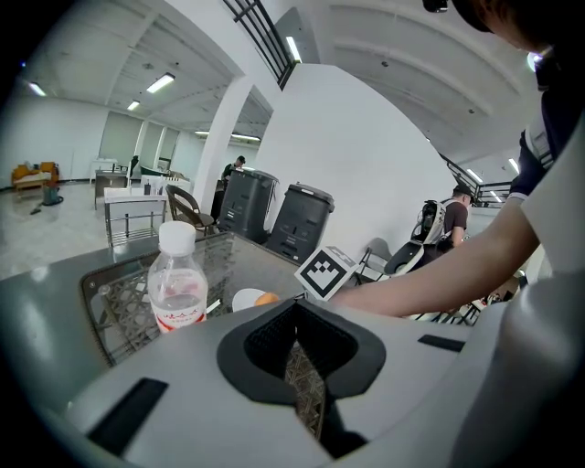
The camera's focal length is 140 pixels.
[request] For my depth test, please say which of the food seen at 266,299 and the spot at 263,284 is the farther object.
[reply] The spot at 263,284
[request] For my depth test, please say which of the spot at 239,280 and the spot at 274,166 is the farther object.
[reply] The spot at 274,166
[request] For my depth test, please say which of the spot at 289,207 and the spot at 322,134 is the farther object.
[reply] The spot at 322,134
